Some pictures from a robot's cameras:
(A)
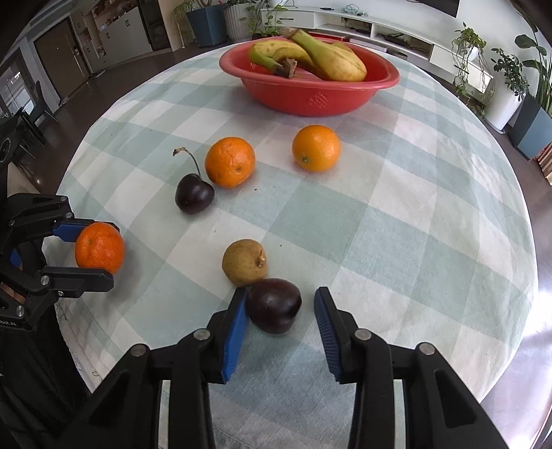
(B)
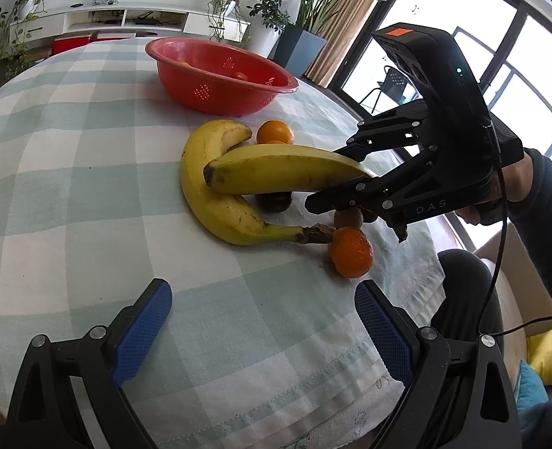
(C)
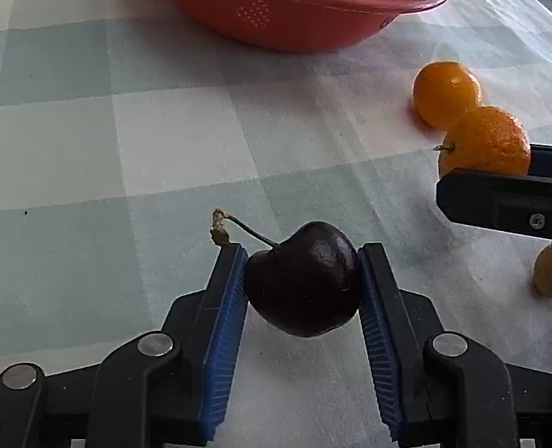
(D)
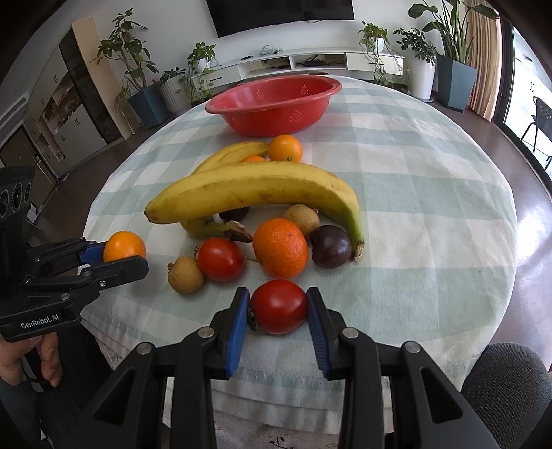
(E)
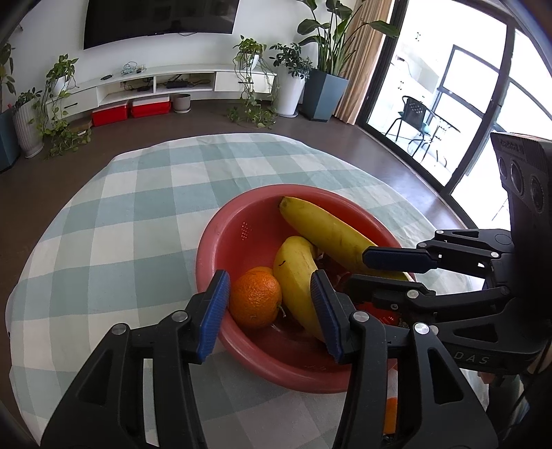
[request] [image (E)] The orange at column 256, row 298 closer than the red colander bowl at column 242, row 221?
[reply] yes
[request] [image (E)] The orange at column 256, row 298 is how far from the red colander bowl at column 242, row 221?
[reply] 88 millimetres
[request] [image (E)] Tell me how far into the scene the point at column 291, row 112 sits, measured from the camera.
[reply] 1917 millimetres
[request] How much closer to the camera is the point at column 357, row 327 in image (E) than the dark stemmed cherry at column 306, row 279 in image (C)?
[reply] 42 millimetres
